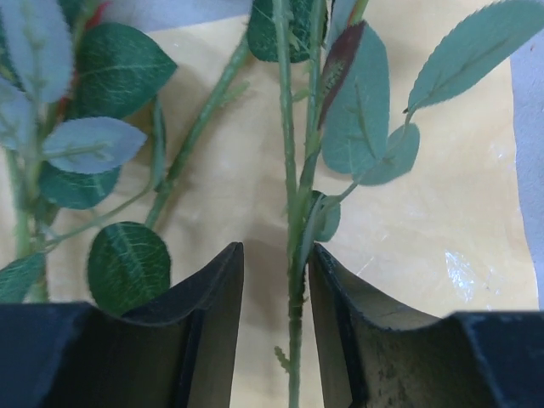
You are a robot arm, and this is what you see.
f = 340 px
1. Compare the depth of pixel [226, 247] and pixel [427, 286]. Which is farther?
pixel [427, 286]
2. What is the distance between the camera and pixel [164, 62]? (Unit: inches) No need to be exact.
about 4 in
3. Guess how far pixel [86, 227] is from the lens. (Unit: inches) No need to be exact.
about 5 in
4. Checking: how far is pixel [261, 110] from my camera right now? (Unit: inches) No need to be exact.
about 6 in
